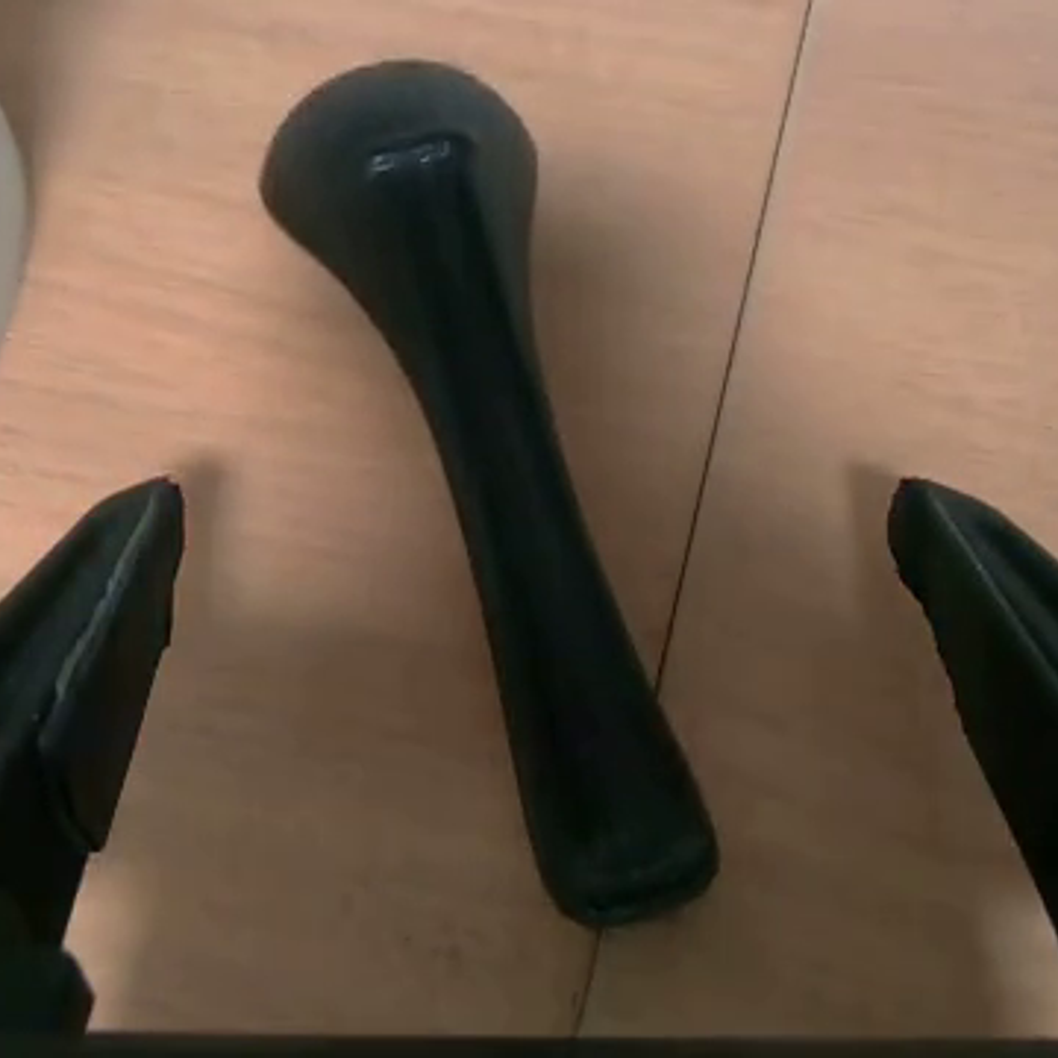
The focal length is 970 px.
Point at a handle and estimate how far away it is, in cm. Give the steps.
Location: (401, 157)
Opposite edges: (357, 73), (694, 894)
Apparent size = sqrt((694 - 357)^2 + (894 - 73)^2) = 887 px
Real size: about 13.4 cm
Distance = focal length * real size / apparent size = 970 * 13.4 / 887 = 14.7 cm
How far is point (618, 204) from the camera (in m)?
0.17
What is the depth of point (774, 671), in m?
0.14
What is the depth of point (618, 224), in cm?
17.0
